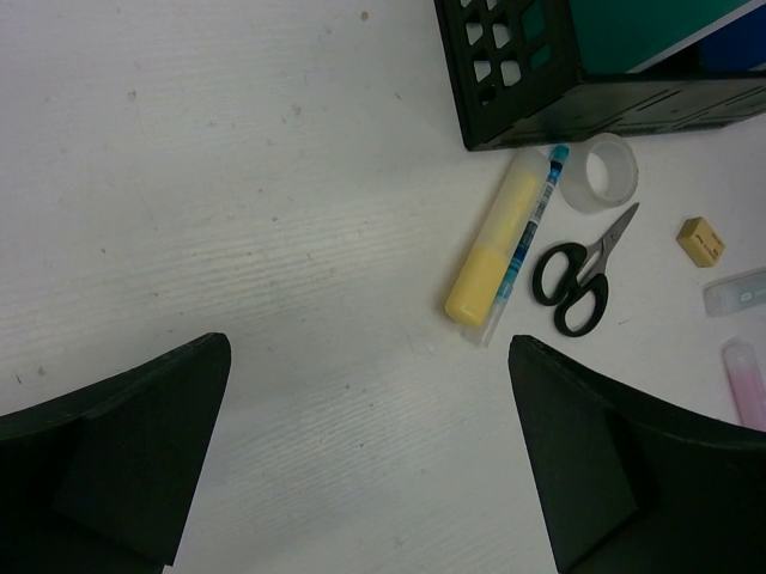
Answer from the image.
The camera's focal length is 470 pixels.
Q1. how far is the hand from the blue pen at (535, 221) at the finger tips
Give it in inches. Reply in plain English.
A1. Straight-line range from the fingertips to the blue pen at (535, 221): 6.8 inches.

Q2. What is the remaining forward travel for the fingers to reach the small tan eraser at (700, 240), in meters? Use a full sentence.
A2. The forward offset of the small tan eraser at (700, 240) from the gripper's fingertips along the approach axis is 0.158 meters.

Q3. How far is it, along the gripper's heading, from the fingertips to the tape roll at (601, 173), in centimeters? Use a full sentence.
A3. The approach depth from the fingertips to the tape roll at (601, 173) is about 17.0 centimeters.

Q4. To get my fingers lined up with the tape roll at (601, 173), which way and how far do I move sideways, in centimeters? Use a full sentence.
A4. The sideways correction needed to align the end effector with the tape roll at (601, 173) is 14.6 centimeters right.

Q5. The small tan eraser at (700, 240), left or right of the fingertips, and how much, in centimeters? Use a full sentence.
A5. Taken left-right from the claw, the small tan eraser at (700, 240) is located 23.3 centimeters right.

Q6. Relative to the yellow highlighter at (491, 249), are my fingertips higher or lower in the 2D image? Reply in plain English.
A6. In the 2D image, the fingertips appear lower than the yellow highlighter at (491, 249).

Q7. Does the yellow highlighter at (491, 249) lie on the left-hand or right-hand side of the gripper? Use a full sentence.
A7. To center on the yellow highlighter at (491, 249), the arm must translate right.

